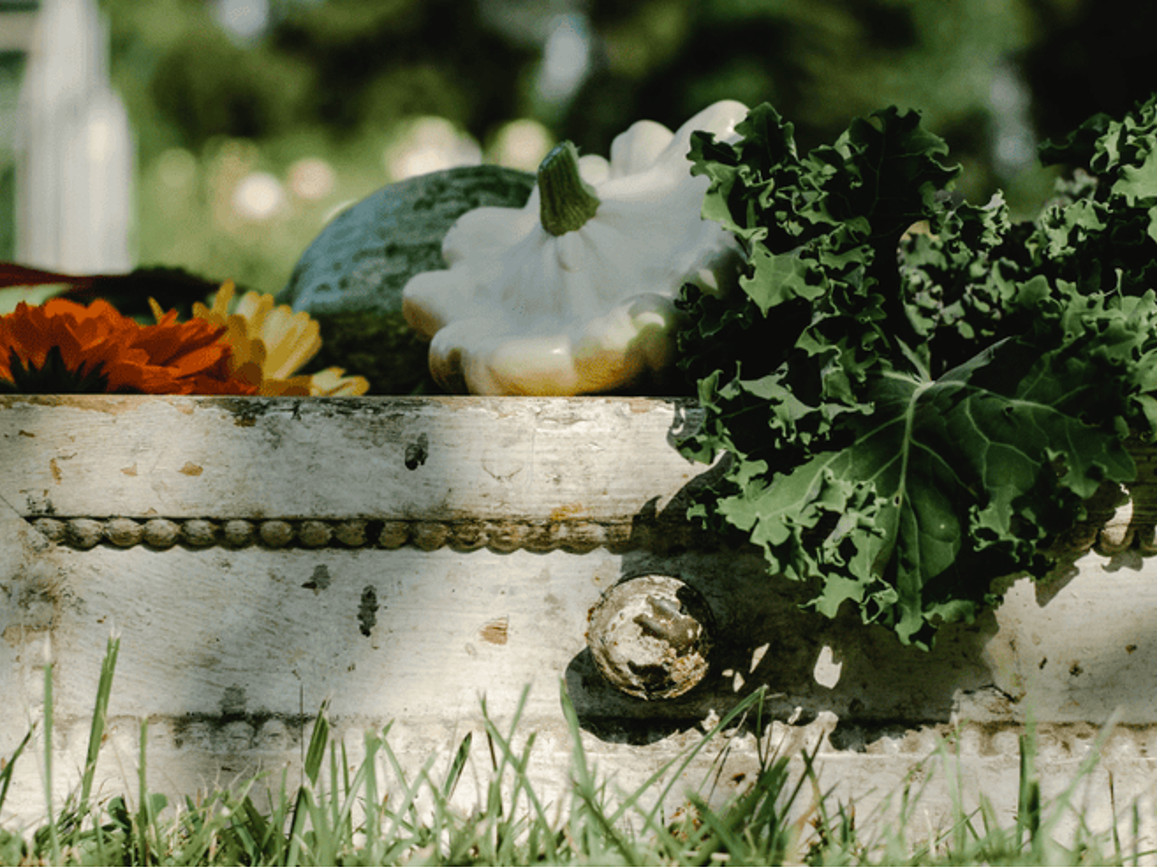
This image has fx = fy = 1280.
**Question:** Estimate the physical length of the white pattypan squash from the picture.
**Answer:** Looks like 5.2 inches.

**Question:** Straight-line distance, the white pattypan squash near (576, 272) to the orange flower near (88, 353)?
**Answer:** My estimate is 5.9 inches.

